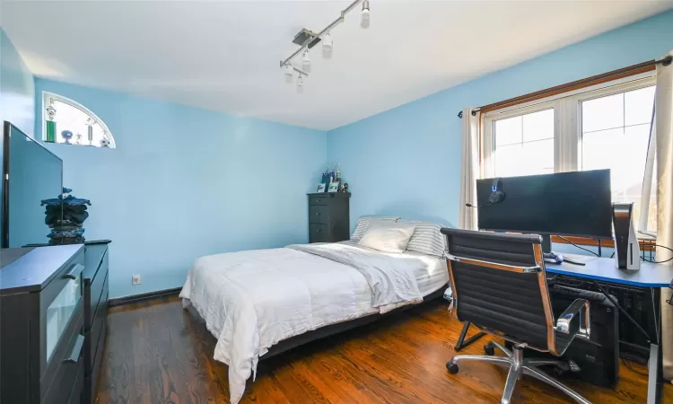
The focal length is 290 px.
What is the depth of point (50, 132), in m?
2.881
